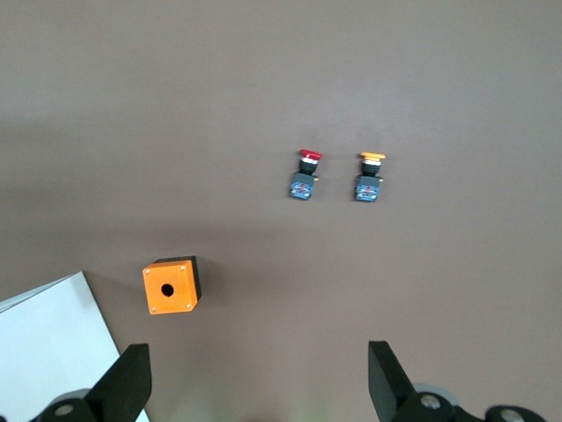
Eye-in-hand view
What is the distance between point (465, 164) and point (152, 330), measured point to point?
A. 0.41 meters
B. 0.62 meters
B.
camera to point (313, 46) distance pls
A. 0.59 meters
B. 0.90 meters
A.
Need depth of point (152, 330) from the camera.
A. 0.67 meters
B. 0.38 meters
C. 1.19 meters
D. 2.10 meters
A.
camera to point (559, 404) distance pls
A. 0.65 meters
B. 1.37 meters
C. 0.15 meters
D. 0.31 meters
A.
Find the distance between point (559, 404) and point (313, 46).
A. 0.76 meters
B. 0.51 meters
A.
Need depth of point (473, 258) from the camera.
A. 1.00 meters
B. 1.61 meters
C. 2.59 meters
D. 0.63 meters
D.
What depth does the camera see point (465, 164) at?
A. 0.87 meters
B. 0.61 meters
B.
